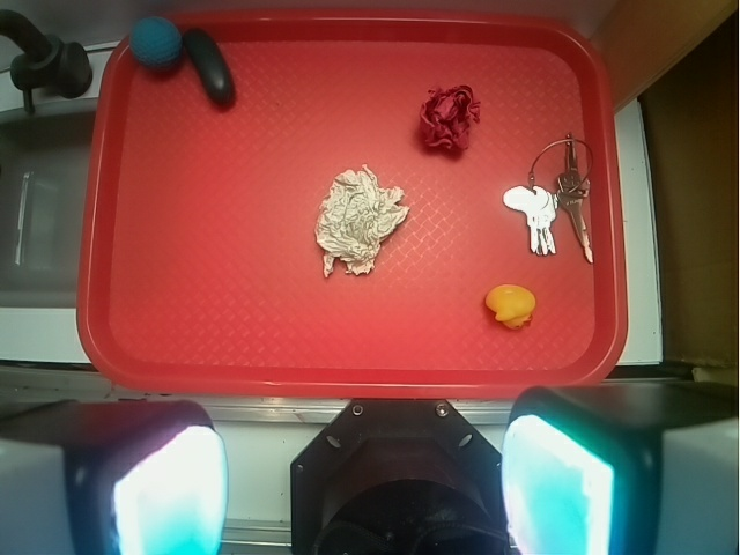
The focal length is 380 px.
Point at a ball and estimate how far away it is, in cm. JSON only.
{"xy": [156, 42], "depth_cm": 28.6}
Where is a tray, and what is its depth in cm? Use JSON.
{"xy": [347, 376], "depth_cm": 28.3}
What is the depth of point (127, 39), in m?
0.30
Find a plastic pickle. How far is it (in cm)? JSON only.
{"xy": [209, 66], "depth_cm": 29.3}
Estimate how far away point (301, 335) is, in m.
0.29
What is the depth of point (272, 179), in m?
0.30
